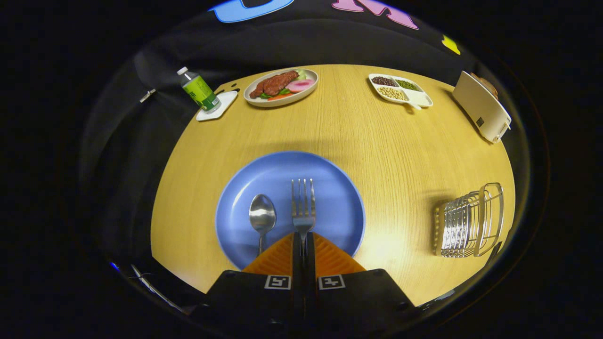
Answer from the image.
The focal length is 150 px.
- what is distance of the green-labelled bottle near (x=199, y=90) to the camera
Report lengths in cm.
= 28.5
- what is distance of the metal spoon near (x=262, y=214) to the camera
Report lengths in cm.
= 20.1
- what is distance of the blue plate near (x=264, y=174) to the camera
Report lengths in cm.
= 23.1
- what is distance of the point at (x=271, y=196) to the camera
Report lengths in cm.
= 21.7
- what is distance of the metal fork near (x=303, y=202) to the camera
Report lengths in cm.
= 19.6
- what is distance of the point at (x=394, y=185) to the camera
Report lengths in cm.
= 20.2
